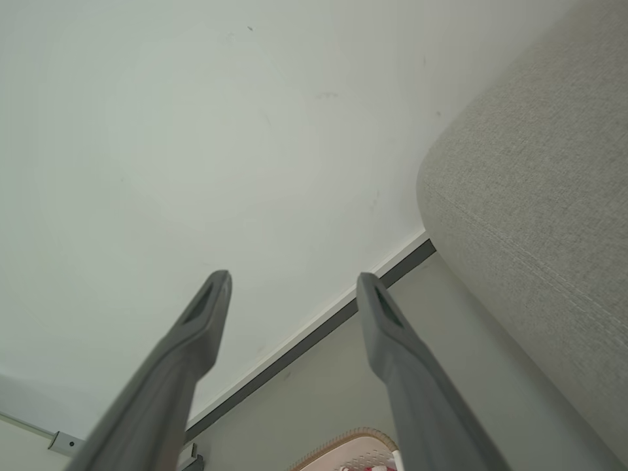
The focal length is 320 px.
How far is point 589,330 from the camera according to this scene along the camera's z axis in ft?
0.631

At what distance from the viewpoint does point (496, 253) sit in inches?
10.80

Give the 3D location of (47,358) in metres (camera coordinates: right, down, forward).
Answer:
(-0.722, 0.329, 0.780)

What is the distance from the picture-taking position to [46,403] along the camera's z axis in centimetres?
85.5

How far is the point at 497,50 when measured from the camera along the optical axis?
59.6cm

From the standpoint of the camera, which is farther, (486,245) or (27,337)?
(27,337)

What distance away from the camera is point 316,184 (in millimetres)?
666

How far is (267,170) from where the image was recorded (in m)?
0.639

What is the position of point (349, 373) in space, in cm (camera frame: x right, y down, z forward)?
(8.1, 32.0, 72.1)

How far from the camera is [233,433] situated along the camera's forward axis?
2.836 feet

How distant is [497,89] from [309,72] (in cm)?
32.2

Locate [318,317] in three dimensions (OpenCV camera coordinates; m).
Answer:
(0.009, 0.214, 0.819)

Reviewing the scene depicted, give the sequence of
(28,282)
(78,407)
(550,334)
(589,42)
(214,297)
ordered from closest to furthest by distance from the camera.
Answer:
(214,297)
(550,334)
(589,42)
(28,282)
(78,407)

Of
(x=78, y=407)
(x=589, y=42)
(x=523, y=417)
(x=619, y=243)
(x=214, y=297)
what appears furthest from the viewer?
(x=78, y=407)

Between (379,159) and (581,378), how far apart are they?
0.520m

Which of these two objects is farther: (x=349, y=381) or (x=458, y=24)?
(x=349, y=381)

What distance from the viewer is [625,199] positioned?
19.3 cm

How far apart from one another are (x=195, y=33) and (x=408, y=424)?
0.627m

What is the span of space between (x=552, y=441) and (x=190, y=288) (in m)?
0.703

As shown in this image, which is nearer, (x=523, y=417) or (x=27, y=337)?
(x=523, y=417)

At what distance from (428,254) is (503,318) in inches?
18.76

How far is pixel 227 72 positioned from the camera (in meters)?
0.556

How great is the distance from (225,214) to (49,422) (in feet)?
3.078
